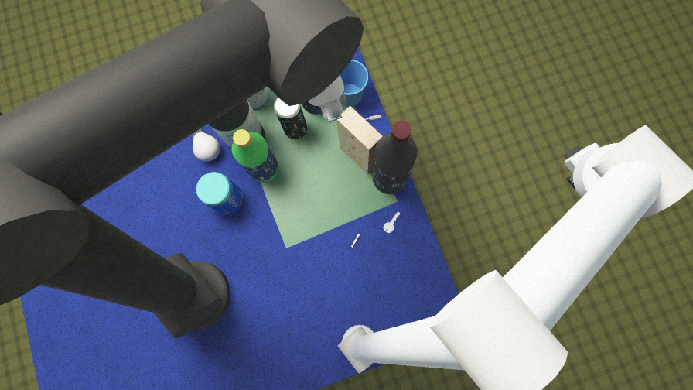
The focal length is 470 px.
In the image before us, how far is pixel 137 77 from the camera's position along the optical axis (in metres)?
0.354

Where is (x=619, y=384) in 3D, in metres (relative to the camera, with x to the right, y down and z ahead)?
(0.929, 0.647, 1.597)

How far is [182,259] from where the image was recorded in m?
0.879

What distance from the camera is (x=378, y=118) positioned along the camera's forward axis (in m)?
1.050

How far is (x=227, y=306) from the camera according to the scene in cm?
97.2

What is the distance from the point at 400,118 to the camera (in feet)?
5.986

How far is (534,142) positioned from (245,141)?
51.60 inches

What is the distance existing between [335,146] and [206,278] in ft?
1.281

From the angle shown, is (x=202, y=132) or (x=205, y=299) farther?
(x=202, y=132)

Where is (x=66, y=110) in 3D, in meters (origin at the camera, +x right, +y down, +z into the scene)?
(-0.198, -0.060, 0.331)

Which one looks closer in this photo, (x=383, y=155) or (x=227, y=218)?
(x=383, y=155)

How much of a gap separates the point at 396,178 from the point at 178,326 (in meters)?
0.474

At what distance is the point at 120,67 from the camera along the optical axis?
13.96 inches

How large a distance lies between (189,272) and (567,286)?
0.719 meters

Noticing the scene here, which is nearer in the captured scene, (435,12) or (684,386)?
(684,386)

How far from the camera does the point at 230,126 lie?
0.878 metres

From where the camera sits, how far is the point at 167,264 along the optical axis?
2.255ft
